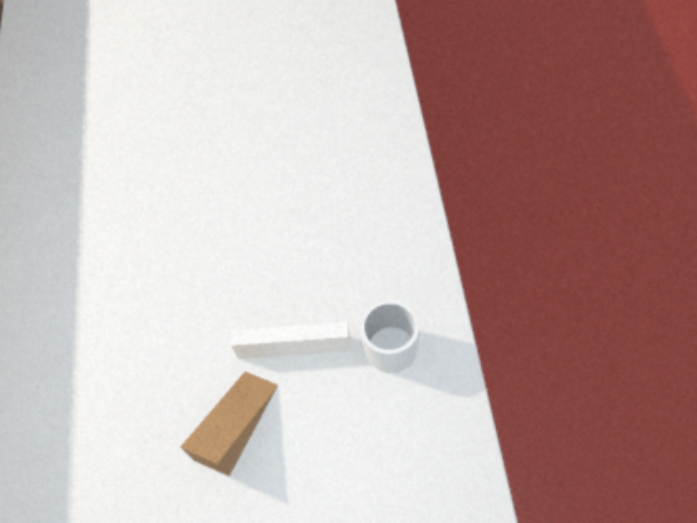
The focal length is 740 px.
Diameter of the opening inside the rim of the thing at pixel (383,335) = 6.3 centimeters
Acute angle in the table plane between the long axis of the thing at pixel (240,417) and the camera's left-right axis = 65 degrees
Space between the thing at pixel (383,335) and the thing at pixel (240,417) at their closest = 11.8 centimeters
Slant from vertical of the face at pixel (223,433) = 64 degrees
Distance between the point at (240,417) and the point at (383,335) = 21.0 centimeters
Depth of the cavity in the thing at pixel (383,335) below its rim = 6.6 centimeters
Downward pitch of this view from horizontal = 60 degrees
